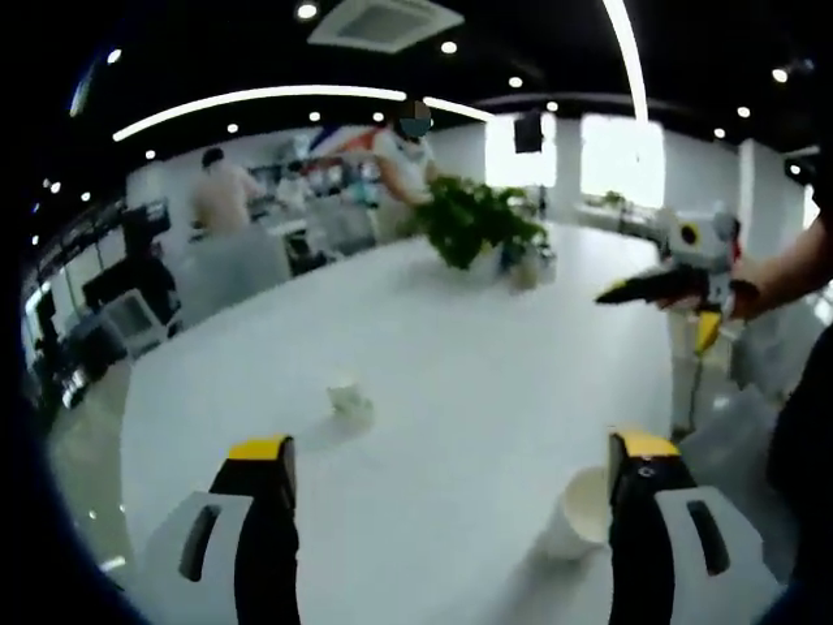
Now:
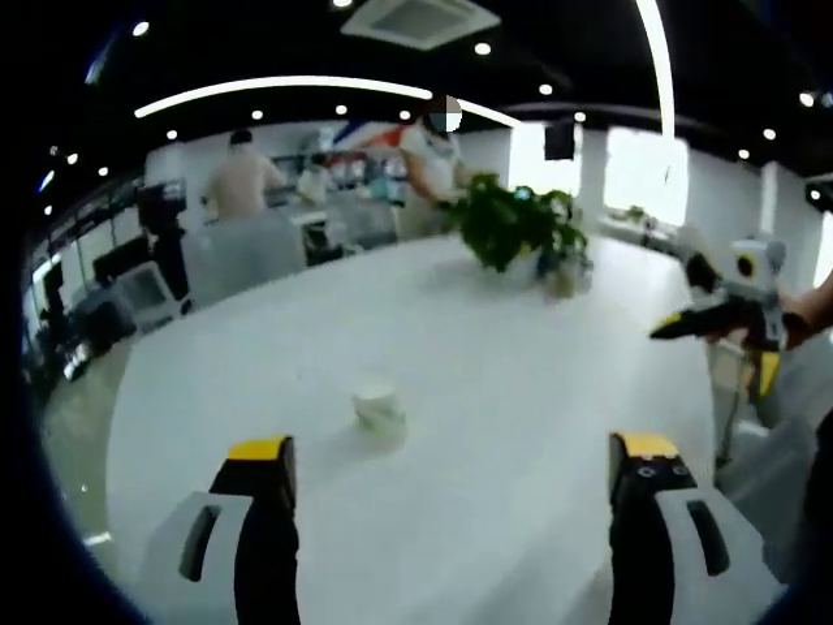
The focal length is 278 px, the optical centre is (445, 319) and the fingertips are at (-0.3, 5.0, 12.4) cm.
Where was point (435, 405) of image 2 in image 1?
[404, 397]
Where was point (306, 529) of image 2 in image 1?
[304, 528]
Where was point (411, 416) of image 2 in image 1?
[384, 409]
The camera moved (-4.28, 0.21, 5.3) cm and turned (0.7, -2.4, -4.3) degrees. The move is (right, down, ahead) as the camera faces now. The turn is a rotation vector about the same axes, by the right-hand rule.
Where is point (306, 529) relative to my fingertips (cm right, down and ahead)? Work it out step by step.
In image 1: (304, 528)
Lens distortion: too large to triangulate
Depth ≈ 19.1 cm
Right of the camera ≈ -13.9 cm
Down from the camera ≈ 20.9 cm
Offset = (right, down, depth) − fingertips = (-13.9, 20.9, 19.1) − (-0.3, 5.0, 12.4) = (-13.6, 15.9, 6.7) cm
Between the fingers? no
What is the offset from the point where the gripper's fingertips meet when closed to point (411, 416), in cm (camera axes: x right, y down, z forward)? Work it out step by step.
In image 1: (384, 409)
Lens distortion: too large to triangulate
Depth ≈ 34.6 cm
Right of the camera ≈ -4.3 cm
Down from the camera ≈ 12.6 cm
Offset = (right, down, depth) − fingertips = (-4.3, 12.6, 34.6) − (-0.3, 5.0, 12.4) = (-4.0, 7.6, 22.2) cm
Between the fingers? no
